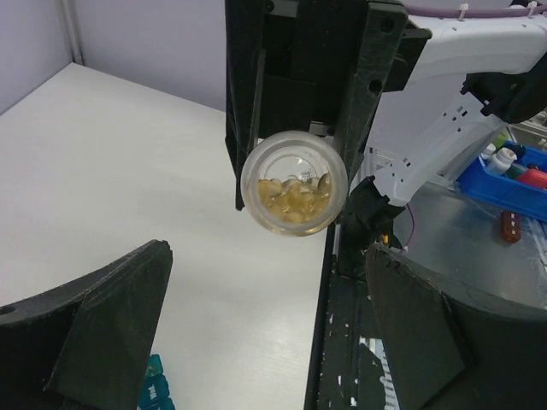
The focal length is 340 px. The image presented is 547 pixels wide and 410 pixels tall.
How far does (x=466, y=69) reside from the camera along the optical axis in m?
0.358

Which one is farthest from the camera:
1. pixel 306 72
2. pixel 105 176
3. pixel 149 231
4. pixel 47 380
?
pixel 105 176

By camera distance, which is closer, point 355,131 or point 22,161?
point 355,131

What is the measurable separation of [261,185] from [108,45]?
88.1 centimetres

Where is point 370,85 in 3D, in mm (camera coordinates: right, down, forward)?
(56, -71, 196)

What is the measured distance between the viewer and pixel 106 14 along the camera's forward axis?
0.762 metres

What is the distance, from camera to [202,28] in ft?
2.438

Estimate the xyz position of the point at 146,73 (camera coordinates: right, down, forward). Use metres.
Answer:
(-0.326, -0.340, 0.851)

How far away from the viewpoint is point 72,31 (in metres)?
0.795

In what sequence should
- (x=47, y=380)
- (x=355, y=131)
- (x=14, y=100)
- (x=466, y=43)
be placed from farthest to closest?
1. (x=14, y=100)
2. (x=466, y=43)
3. (x=355, y=131)
4. (x=47, y=380)

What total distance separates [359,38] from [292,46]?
0.040m

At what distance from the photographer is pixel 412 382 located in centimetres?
10.0

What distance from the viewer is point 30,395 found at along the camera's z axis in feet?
0.217

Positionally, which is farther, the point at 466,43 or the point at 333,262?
the point at 333,262

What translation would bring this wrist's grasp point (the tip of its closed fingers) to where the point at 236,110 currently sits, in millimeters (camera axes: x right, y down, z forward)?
(-19, -74, 46)

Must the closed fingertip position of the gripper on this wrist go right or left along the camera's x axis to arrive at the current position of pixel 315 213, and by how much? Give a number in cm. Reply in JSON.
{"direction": "right", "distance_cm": 2.0}

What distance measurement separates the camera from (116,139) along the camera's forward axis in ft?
2.308

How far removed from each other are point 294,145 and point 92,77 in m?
0.861

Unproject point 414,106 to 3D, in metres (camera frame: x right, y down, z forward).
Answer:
(0.331, -0.238, 0.790)

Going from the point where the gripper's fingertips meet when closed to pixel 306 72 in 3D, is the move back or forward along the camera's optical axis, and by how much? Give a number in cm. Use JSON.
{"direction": "forward", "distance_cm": 6.6}

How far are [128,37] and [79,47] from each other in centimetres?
14.7

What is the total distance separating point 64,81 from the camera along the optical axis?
0.781m

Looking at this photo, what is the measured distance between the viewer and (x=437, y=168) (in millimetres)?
511

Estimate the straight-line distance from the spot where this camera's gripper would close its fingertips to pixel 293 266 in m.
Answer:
0.473

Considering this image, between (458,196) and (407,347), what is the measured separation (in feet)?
2.854

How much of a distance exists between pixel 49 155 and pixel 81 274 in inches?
10.79
